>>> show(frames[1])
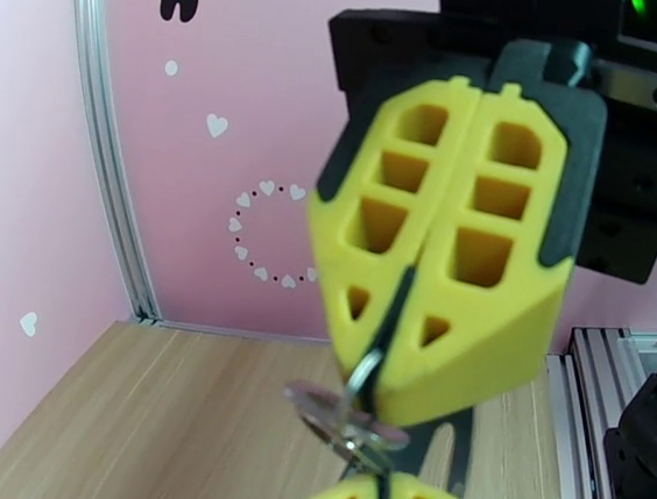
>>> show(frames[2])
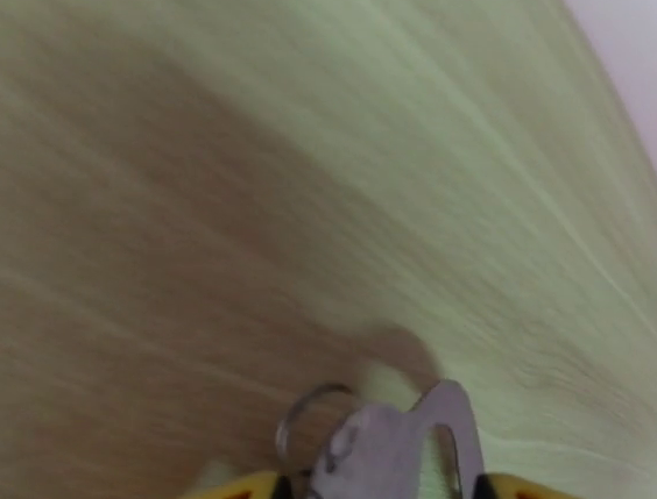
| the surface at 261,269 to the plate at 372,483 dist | 57 mm |
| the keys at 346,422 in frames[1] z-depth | 81 mm |
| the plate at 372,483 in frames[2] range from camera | 89 mm |
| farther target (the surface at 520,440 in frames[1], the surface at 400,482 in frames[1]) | the surface at 520,440 in frames[1] |
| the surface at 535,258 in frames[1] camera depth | 77 mm |
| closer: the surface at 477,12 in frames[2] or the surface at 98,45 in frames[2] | the surface at 98,45 in frames[2] |
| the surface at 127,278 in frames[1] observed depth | 833 mm |
